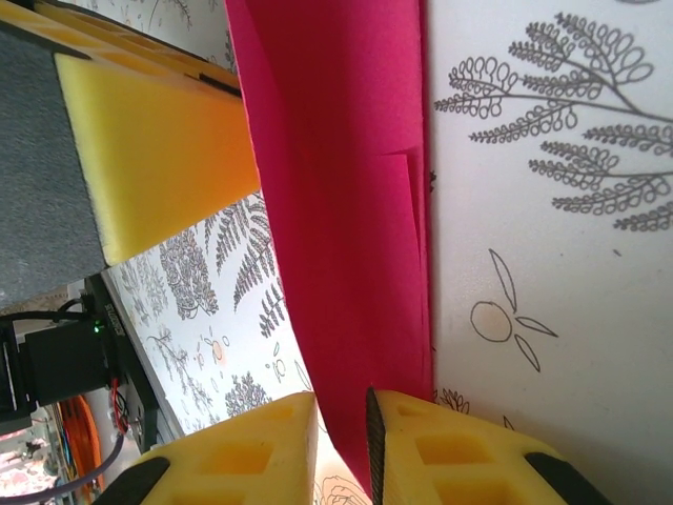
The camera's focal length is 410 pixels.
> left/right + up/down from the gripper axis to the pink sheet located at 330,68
Left: 0.3 cm; up: 7.0 cm.
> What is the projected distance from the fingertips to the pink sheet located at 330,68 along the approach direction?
Approx. 2.5 cm.
